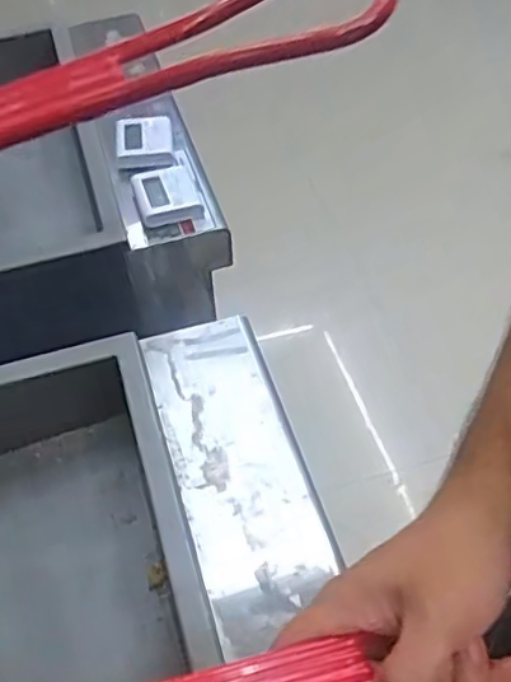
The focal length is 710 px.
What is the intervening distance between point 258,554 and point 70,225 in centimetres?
30.4

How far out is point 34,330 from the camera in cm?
61.4

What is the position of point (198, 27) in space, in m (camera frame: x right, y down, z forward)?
(-0.021, -0.114, 0.265)

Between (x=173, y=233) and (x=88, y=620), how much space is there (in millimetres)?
317

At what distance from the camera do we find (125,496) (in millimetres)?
524

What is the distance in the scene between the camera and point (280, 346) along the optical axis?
74.4 cm

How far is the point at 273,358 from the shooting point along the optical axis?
2.406ft

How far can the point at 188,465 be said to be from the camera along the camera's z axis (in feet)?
1.548

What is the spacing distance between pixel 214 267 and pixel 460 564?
14.86 inches

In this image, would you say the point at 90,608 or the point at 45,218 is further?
the point at 45,218

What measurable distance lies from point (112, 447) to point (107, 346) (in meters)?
0.085

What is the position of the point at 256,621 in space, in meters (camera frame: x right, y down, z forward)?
(0.000, 0.162, 0.403)

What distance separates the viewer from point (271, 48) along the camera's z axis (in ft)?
0.813

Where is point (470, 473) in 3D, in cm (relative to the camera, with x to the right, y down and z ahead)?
(10.5, 6.6, 35.2)

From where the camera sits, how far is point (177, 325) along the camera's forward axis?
2.183 ft

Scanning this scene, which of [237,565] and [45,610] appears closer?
[237,565]

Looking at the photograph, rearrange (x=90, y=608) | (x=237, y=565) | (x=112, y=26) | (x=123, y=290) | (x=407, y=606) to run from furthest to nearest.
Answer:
1. (x=112, y=26)
2. (x=123, y=290)
3. (x=90, y=608)
4. (x=237, y=565)
5. (x=407, y=606)

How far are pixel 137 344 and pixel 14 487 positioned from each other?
152mm

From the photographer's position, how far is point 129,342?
0.524 metres

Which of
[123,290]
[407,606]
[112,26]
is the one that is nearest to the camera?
[407,606]

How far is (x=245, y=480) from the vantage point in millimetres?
465

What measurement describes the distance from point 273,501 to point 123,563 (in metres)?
0.128
